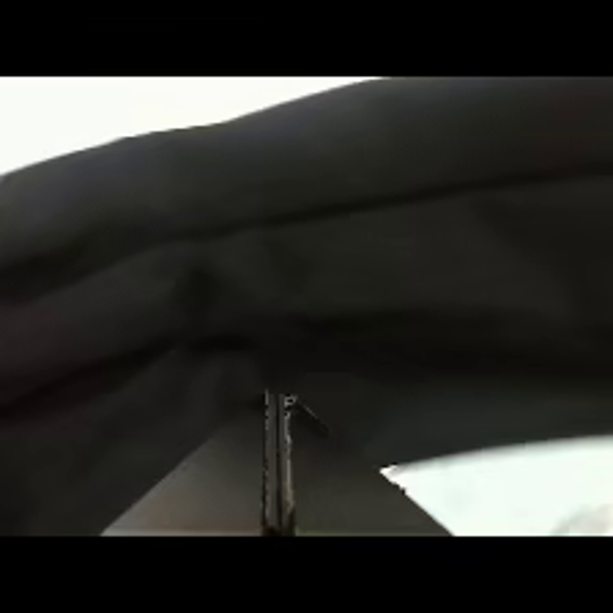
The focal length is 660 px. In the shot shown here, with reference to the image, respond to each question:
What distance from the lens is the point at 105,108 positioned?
0.867 ft

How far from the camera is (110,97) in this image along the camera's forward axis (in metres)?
0.266

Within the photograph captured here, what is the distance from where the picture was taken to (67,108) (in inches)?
10.11

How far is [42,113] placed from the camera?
252mm

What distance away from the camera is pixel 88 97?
0.261 m

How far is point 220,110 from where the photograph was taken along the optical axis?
11.39 inches

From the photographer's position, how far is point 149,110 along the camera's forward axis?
273mm

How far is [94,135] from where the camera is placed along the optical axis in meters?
0.261

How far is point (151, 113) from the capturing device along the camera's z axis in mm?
274
